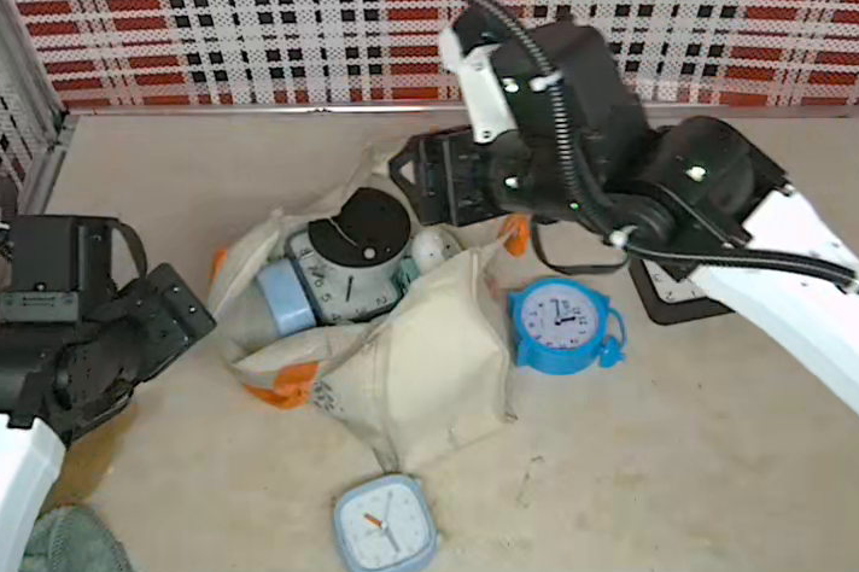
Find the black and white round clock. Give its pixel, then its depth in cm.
(363, 235), 92.3 cm
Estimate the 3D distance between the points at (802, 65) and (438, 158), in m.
0.819
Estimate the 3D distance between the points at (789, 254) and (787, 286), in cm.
1.7
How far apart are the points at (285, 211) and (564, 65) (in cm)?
43.5
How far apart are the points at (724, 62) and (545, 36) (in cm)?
79.3
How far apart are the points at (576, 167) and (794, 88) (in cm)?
87.8
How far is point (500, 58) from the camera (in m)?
0.523
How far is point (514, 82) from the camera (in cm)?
49.8
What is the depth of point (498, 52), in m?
0.535
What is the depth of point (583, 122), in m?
0.498
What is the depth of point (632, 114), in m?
0.520
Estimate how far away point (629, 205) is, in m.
0.481
